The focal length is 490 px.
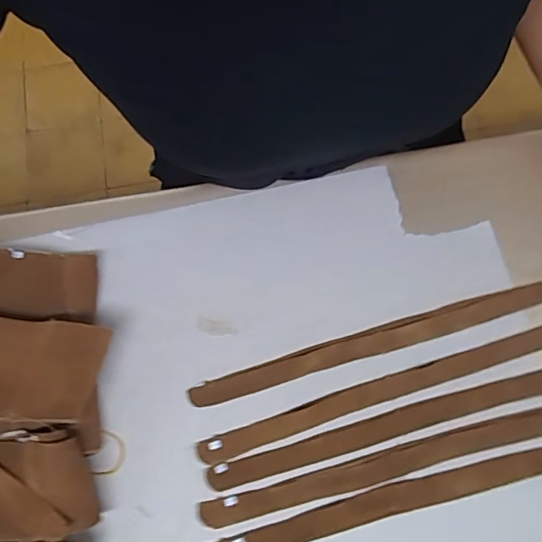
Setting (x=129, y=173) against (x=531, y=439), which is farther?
(x=129, y=173)

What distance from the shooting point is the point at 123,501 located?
39.7cm

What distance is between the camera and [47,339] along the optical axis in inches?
15.12

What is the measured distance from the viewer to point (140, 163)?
3.952 ft

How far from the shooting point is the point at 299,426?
0.41 meters

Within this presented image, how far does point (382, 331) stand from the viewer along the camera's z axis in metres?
0.42

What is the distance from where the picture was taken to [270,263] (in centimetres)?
43.9

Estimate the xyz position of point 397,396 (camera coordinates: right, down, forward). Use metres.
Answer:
(0.107, 0.106, 0.414)

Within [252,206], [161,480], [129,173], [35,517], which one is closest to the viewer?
[35,517]

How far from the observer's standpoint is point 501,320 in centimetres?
42.3

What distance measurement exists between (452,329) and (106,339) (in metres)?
0.29

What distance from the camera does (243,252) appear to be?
441 millimetres

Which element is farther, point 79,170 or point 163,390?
point 79,170

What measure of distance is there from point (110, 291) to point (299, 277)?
16.7 cm

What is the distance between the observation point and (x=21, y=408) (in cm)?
36.8

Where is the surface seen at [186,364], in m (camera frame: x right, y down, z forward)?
(-0.072, 0.078, 0.421)

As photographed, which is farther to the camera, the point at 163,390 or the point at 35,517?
the point at 163,390

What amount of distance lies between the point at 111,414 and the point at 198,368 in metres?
0.08

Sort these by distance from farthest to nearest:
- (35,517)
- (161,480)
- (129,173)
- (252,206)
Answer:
(129,173), (252,206), (161,480), (35,517)

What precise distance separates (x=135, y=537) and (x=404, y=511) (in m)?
0.21

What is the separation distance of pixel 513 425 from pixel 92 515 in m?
0.34

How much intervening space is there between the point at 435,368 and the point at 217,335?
0.614ft

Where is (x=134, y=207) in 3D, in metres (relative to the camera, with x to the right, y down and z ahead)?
(-0.126, -0.059, 0.455)
